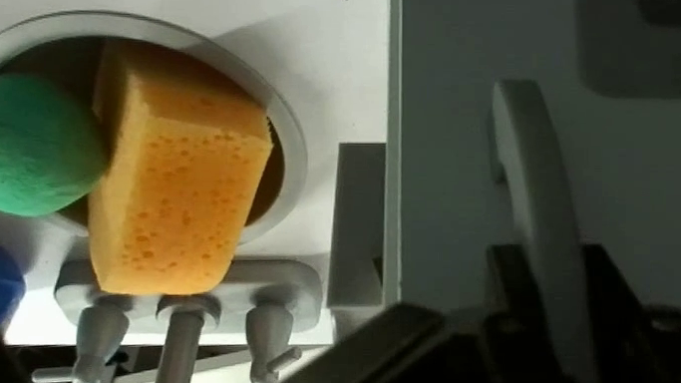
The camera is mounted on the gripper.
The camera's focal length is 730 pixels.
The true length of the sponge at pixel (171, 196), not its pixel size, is 11.7 cm.
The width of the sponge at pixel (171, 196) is 6.7 cm.
